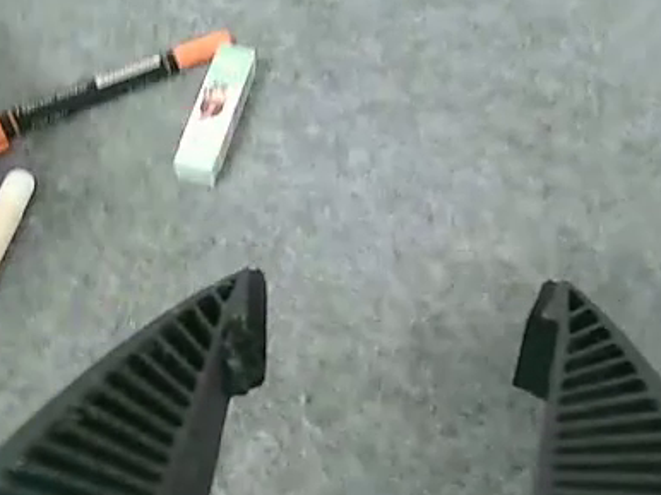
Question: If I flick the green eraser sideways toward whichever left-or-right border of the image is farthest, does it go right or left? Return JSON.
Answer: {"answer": "right"}

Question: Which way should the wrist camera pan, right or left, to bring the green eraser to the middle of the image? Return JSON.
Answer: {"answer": "left"}

